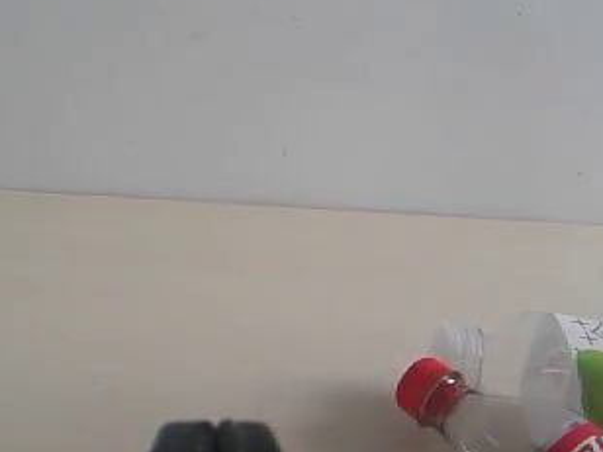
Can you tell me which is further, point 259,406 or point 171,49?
point 171,49

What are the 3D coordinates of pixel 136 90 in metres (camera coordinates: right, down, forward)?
(-0.114, -0.093, 0.656)

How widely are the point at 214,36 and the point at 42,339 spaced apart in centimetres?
25.4

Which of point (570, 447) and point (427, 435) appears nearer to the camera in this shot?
point (570, 447)

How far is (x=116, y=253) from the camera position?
23.96 inches

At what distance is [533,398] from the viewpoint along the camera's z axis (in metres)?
0.479

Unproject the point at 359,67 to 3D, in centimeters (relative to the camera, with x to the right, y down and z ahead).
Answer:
(4.0, -11.2, 69.0)

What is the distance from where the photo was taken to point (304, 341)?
0.551 meters

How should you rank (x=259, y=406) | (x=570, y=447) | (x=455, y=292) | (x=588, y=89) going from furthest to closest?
(x=588, y=89) > (x=455, y=292) > (x=259, y=406) > (x=570, y=447)

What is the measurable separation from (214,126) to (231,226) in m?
0.072

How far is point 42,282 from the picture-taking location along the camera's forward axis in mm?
557

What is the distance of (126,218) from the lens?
66.0 centimetres

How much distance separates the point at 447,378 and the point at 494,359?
12.2 cm

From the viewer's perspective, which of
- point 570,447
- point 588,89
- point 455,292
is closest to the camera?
point 570,447

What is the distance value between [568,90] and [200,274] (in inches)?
12.69

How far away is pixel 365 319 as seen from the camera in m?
0.590

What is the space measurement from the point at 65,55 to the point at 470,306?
313 mm

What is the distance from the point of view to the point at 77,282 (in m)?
0.562

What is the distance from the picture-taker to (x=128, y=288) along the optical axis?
56.9 centimetres

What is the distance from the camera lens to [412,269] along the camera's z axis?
2.201 ft

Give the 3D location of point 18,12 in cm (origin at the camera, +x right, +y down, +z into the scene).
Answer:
(-18.2, -13.8, 61.1)

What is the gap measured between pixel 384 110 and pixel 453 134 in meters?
0.060

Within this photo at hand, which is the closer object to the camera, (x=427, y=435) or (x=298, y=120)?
(x=427, y=435)
